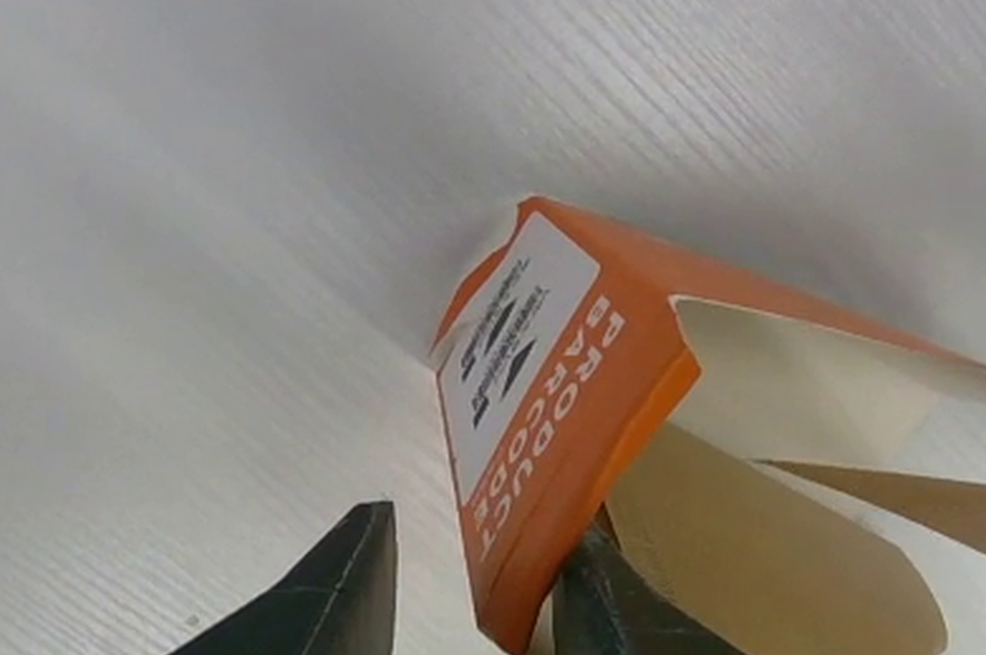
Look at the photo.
Give the depth of the package at (664, 391) relative to the camera. Round it. 0.12 meters
I need to line up with the package at (664, 391). How far sideways? Round it. right 0.02 meters
